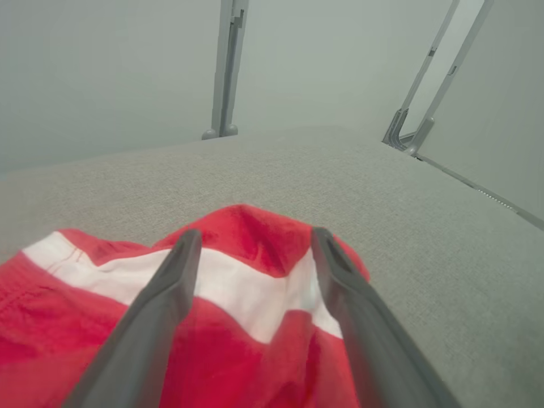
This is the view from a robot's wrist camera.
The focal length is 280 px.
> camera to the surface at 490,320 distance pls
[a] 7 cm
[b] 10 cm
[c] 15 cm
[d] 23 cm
[d]
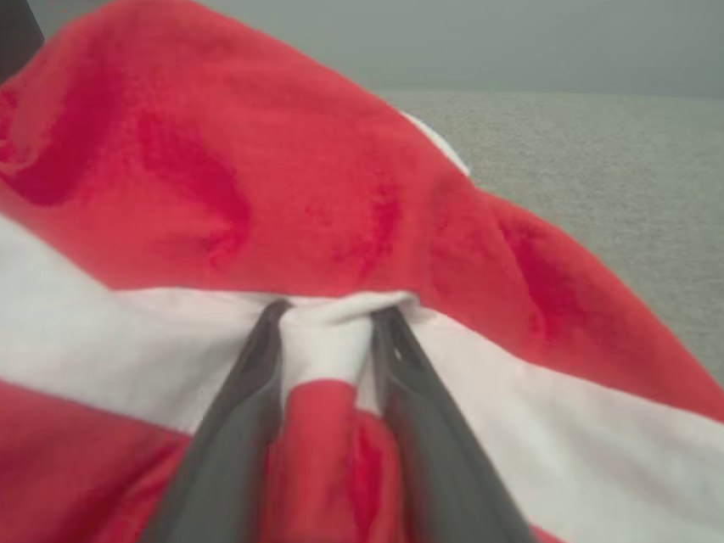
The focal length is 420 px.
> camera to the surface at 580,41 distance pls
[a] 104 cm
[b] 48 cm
[b]
